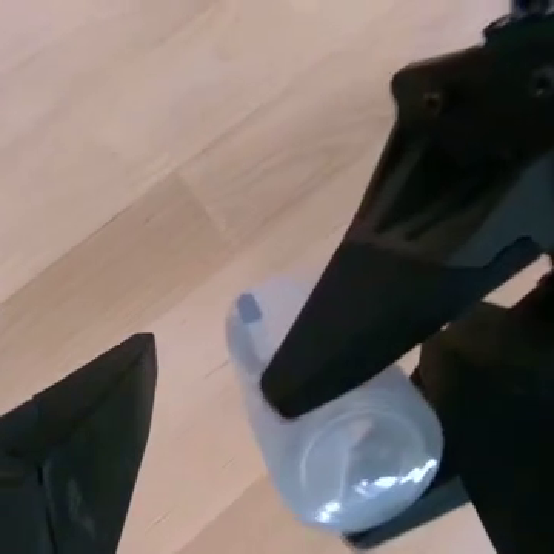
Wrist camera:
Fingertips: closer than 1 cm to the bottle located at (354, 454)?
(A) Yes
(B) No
(B) No

